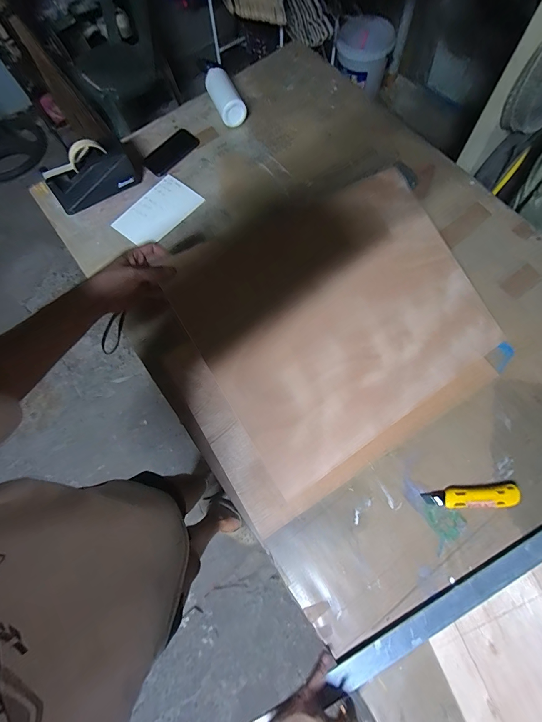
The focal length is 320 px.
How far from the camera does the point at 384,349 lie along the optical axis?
593 millimetres

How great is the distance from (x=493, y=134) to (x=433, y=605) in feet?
4.586

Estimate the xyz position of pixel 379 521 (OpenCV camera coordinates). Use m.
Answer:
(0.195, 0.289, 0.578)

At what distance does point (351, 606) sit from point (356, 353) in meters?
0.431

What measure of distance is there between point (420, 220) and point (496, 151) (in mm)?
815

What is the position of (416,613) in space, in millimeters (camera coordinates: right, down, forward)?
(239, 416, 531)

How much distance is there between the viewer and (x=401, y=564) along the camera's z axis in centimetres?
55.9

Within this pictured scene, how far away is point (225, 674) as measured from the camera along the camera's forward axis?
1176 millimetres

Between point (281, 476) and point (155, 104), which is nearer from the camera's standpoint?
point (281, 476)

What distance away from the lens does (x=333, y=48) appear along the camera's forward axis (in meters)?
1.733

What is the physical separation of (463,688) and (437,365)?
509 mm

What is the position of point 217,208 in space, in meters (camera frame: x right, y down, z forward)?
(-0.132, -0.379, 0.801)

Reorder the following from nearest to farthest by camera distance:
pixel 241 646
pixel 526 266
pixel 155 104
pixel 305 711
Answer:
pixel 305 711 → pixel 526 266 → pixel 241 646 → pixel 155 104

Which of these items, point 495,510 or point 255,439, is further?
point 495,510

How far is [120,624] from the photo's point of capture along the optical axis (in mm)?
348

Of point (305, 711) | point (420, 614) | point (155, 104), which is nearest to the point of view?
point (305, 711)

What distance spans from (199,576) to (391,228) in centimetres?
134.7

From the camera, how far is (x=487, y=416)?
0.627 m

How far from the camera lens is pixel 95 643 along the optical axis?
11.73 inches

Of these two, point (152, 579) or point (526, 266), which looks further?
point (526, 266)

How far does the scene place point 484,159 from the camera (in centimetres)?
115.7

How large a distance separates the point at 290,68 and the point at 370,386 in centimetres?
98.3

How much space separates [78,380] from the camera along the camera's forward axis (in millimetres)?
1481
